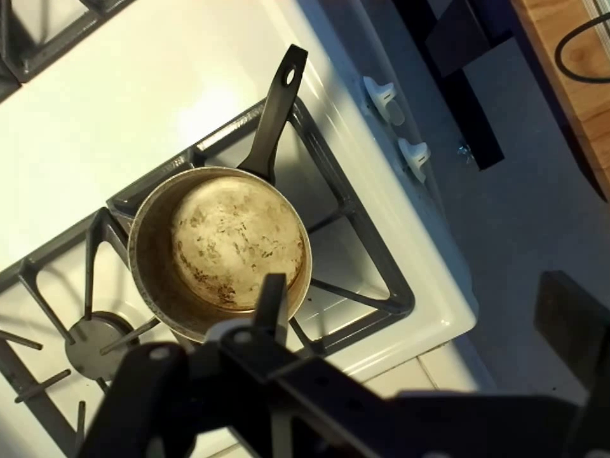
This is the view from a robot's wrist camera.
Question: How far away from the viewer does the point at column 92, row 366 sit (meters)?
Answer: 0.552 m

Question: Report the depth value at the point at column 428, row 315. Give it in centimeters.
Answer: 48.8 cm

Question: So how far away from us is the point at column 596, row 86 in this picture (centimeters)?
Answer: 49.1 cm

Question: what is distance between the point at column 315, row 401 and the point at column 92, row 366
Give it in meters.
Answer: 0.544 m

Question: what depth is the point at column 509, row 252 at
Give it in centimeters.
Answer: 141.0 cm

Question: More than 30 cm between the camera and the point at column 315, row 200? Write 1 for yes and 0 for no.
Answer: 1

